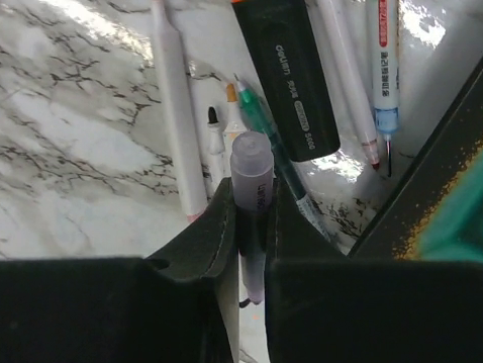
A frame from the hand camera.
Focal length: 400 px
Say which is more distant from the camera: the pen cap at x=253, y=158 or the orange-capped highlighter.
orange-capped highlighter

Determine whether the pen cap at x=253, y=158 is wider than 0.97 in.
no

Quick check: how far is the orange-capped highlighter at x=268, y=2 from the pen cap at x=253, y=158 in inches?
2.7

